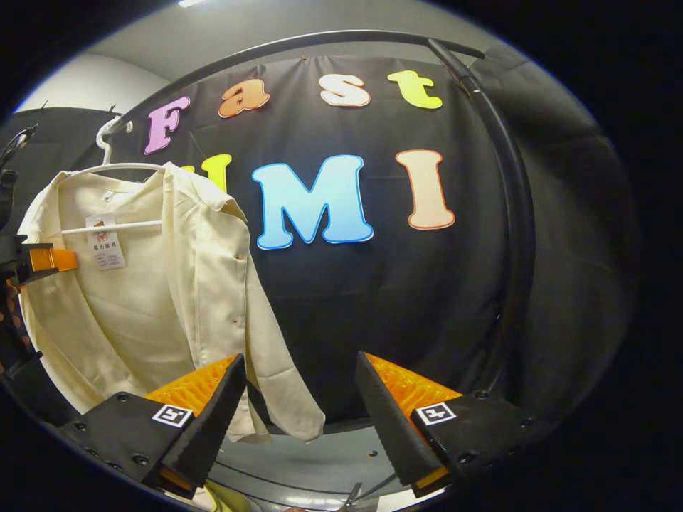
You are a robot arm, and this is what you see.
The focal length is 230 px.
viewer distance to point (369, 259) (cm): 80.6
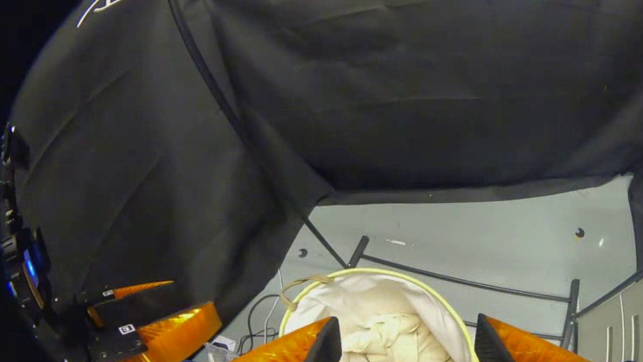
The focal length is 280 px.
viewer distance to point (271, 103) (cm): 108.3
